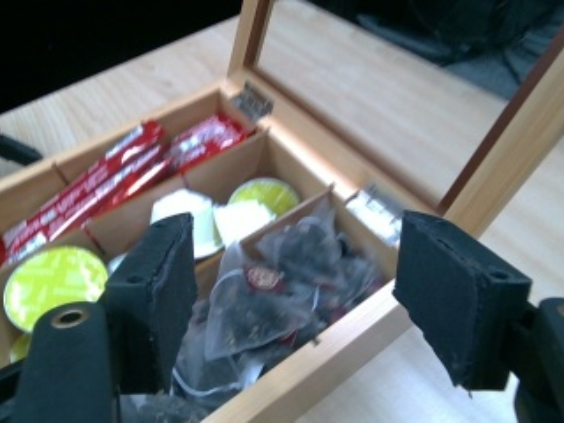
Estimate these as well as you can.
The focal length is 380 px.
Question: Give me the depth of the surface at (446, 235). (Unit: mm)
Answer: The camera is 87 mm from the surface at (446, 235).

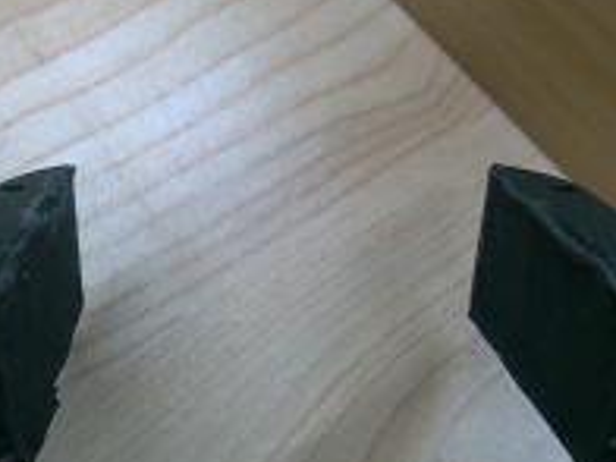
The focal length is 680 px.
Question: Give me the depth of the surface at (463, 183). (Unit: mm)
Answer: The camera is 128 mm from the surface at (463, 183).

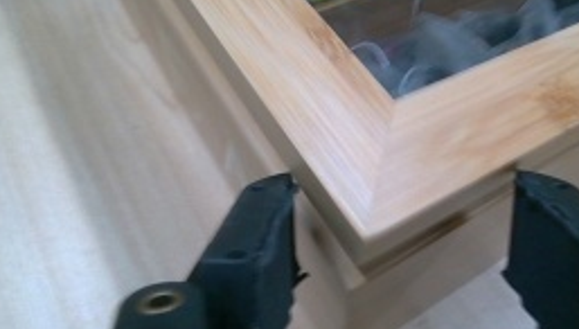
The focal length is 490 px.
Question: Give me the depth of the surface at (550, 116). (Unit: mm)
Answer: The camera is 92 mm from the surface at (550, 116).

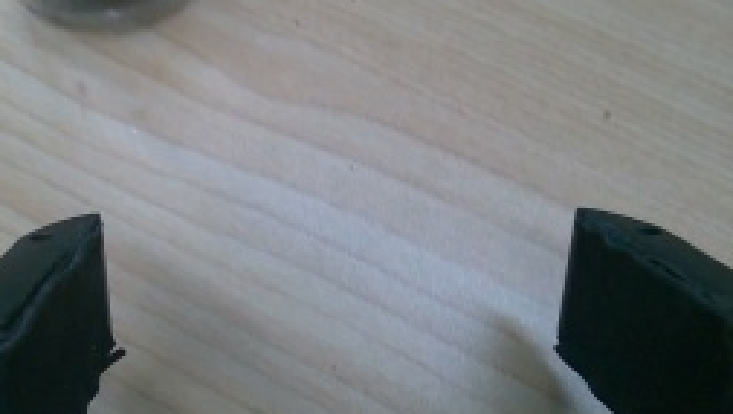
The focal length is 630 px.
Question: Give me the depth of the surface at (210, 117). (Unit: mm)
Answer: The camera is 132 mm from the surface at (210, 117).

